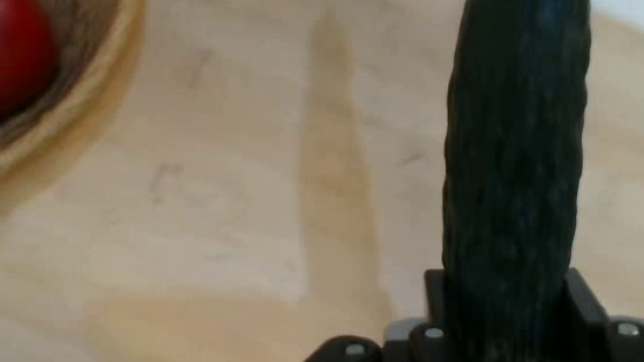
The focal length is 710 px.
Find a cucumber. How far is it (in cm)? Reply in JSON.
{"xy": [521, 165], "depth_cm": 15.2}
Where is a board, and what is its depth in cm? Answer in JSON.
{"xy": [232, 211], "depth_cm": 33.9}
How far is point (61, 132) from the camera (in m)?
0.31
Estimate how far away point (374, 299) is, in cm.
33.8
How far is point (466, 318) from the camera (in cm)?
16.2
